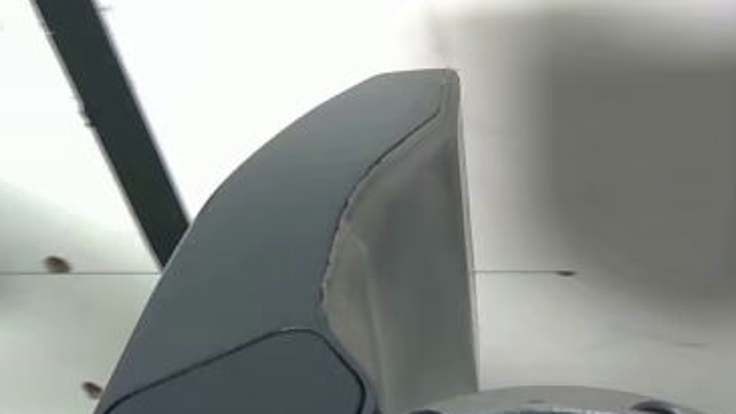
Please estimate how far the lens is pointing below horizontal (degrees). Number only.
49
